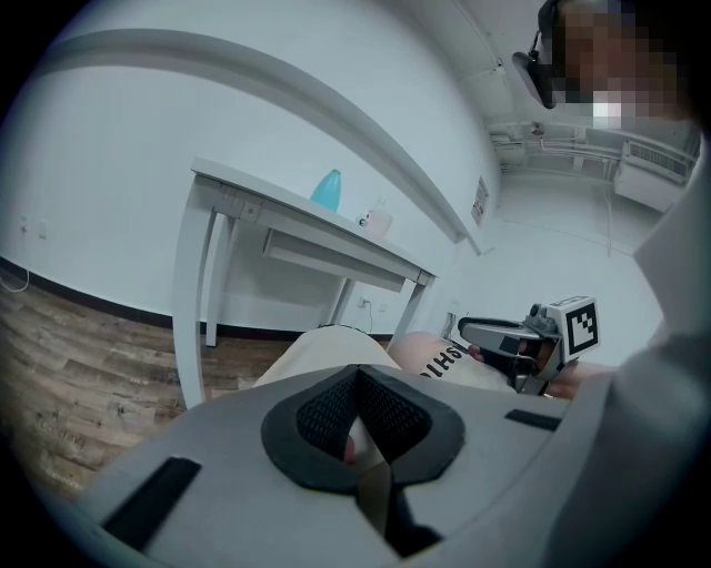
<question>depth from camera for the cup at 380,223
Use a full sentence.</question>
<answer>The distance from the camera to the cup at 380,223 is 0.521 m.</answer>
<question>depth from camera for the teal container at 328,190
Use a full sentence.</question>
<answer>The distance from the camera to the teal container at 328,190 is 0.395 m.</answer>
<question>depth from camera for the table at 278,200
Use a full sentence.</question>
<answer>The distance from the camera to the table at 278,200 is 0.262 m.</answer>
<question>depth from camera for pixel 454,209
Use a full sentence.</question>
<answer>The distance from the camera to pixel 454,209 is 1.394 m.</answer>
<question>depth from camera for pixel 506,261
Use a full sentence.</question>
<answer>The distance from the camera to pixel 506,261 is 1.867 m.</answer>
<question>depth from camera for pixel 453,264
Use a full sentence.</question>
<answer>The distance from the camera to pixel 453,264 is 1.911 m.</answer>
